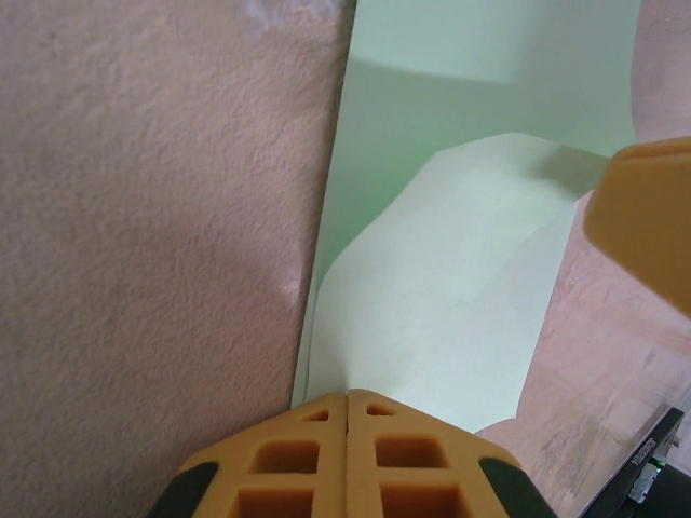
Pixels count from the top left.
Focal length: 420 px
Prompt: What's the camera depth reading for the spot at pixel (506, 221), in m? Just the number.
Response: 0.109

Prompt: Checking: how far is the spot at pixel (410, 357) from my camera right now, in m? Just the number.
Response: 0.102

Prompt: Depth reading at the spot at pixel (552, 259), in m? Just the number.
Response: 0.135

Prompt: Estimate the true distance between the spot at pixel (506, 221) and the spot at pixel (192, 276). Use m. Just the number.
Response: 0.081

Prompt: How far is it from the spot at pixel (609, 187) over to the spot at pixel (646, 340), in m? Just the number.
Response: 0.237

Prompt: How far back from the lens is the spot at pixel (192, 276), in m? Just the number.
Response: 0.062

